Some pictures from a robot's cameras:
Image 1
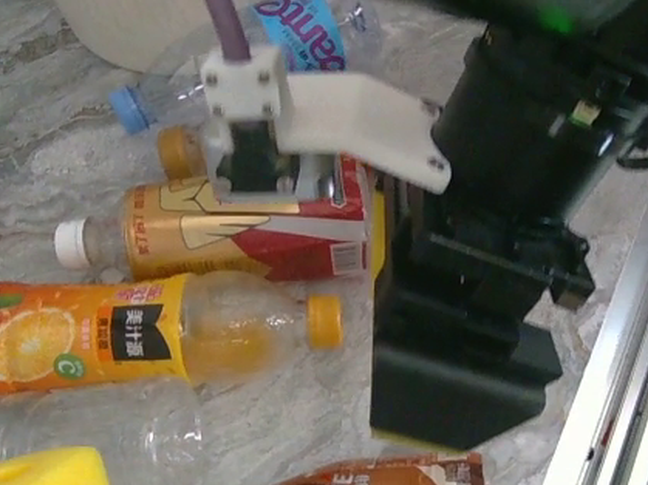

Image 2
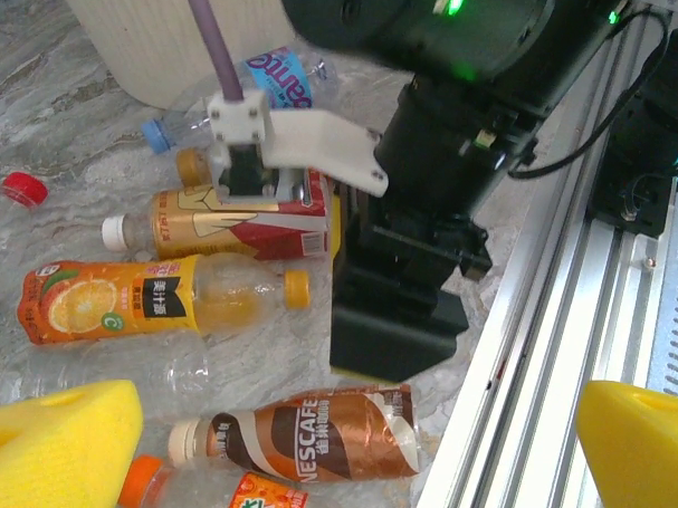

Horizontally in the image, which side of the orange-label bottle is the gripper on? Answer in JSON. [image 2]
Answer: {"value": "right"}
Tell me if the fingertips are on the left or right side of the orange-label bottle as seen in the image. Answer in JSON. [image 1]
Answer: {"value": "right"}
